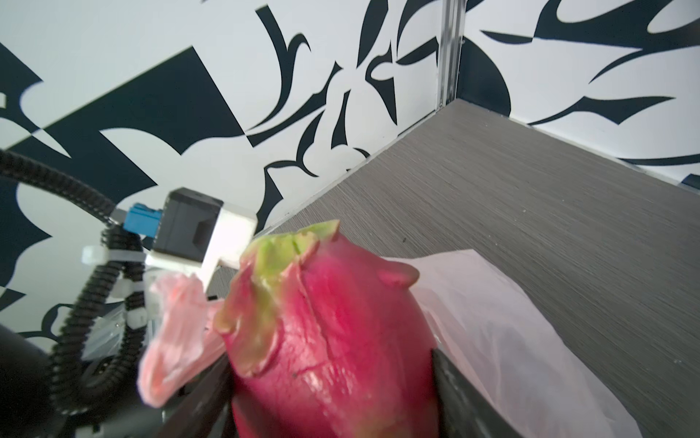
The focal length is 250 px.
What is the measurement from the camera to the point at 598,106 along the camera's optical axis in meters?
0.40

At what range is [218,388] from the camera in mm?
70

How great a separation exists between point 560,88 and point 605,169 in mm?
150

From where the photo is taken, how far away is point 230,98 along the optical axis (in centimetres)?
39.7

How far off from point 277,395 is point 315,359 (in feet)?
0.05

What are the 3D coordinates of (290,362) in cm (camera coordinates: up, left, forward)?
(-3.7, 1.2, 6.8)

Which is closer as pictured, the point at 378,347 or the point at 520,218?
the point at 378,347

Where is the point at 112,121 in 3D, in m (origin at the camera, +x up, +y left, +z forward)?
(0.129, 0.307, 0.339)

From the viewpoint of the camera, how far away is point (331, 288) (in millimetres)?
75

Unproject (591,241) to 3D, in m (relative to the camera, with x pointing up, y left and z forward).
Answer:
(-0.025, -0.347, 0.330)

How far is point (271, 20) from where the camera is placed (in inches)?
14.43

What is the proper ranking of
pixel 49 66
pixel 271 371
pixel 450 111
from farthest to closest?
pixel 450 111
pixel 49 66
pixel 271 371

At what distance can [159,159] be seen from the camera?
0.39 m

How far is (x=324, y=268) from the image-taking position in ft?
0.26

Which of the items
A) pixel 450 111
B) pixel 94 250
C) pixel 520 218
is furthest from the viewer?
pixel 450 111

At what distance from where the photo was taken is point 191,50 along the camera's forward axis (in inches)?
13.36

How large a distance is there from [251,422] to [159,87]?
0.42 m

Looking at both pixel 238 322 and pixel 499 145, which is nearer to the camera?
pixel 238 322

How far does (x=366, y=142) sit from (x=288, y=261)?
0.55 meters

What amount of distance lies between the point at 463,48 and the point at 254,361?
2.218 ft

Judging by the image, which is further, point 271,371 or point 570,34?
point 570,34

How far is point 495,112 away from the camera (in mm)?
546

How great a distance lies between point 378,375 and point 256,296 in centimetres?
4.2
